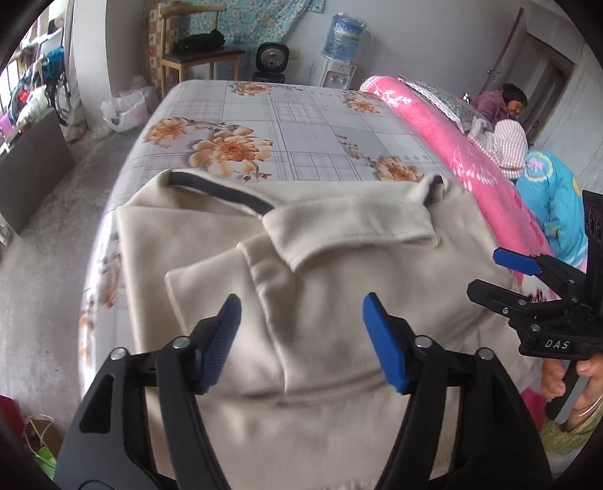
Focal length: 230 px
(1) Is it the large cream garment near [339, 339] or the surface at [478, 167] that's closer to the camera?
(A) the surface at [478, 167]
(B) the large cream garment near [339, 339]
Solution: (B) the large cream garment near [339, 339]
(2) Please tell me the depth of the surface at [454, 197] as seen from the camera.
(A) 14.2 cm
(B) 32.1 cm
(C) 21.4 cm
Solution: (B) 32.1 cm
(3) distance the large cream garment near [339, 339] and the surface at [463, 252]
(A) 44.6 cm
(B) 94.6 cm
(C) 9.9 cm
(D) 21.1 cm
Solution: (D) 21.1 cm
